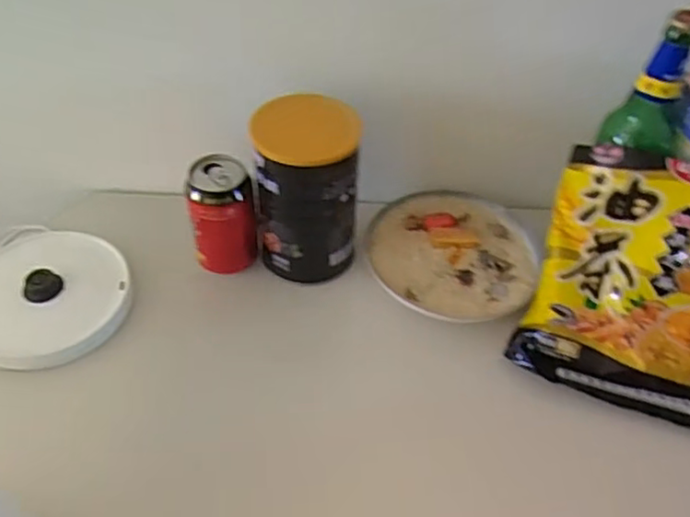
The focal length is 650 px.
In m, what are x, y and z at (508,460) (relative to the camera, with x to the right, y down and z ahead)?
(0.155, 0.191, 0.612)

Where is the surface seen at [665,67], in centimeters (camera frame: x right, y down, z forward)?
(27.3, -16.3, 55.0)

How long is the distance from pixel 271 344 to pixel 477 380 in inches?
7.89

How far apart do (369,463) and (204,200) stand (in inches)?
11.57

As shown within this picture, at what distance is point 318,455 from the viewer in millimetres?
621

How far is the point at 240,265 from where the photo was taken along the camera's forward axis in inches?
25.86

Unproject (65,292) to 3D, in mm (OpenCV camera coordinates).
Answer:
(-260, 31, 603)

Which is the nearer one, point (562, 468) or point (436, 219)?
point (562, 468)

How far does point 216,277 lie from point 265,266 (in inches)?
2.02

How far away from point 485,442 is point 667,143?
328 mm

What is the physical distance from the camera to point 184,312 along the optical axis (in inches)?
24.32

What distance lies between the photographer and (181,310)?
61.9 centimetres

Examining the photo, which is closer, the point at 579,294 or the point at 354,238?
the point at 579,294

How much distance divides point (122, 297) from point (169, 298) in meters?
0.043

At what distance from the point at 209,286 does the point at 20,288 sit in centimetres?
17.1

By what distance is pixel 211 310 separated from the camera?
0.625 m

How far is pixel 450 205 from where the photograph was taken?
2.299 ft

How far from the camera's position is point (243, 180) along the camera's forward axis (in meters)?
0.600

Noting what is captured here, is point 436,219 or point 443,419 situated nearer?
point 443,419

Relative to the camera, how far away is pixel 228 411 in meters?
0.601

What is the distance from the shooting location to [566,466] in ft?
1.986
